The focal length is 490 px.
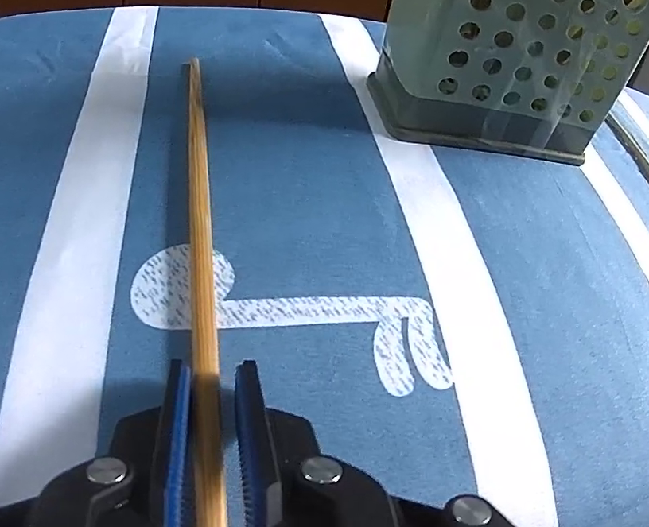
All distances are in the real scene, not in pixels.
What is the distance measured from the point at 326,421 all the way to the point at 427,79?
0.493ft

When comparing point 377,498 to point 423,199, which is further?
point 423,199

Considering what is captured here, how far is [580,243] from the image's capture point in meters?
0.21

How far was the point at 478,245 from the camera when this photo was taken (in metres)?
0.19

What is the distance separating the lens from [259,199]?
179 mm

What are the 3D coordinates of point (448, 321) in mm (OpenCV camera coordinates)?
(43, 19, 163)

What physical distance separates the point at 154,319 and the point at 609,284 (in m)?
0.19

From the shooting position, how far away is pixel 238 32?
26.2cm

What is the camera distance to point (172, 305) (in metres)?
0.14

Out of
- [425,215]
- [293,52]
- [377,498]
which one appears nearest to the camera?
[377,498]

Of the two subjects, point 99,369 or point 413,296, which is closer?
point 99,369

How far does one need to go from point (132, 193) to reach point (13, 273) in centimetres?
5.3

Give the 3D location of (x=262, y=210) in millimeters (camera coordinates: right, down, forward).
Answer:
(-22, -19, 175)

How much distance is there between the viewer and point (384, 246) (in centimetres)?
17.8

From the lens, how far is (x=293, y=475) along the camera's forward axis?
0.262 feet

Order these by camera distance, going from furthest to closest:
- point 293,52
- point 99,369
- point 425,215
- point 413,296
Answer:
point 293,52
point 425,215
point 413,296
point 99,369

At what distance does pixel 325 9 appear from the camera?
1294mm

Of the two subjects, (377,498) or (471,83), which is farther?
(471,83)

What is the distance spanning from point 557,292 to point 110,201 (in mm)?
178

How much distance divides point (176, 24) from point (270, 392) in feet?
0.76

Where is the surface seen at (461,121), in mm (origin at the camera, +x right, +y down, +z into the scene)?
(69, -67, 223)

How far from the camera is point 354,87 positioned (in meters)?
0.25

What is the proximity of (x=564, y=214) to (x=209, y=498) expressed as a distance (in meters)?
0.20
